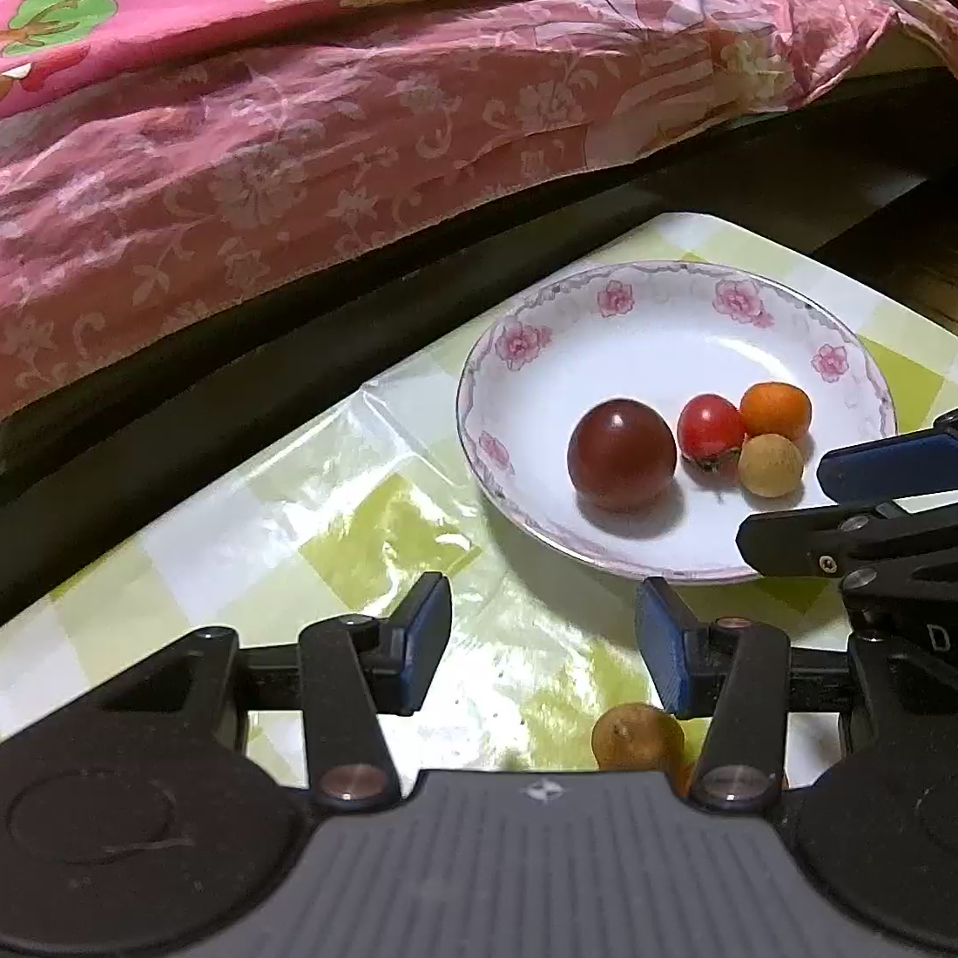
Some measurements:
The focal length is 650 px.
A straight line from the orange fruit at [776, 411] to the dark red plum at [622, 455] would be 7 cm long.
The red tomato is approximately 3 cm in width.
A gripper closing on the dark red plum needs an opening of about 4 cm.
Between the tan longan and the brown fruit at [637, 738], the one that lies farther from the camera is the tan longan.
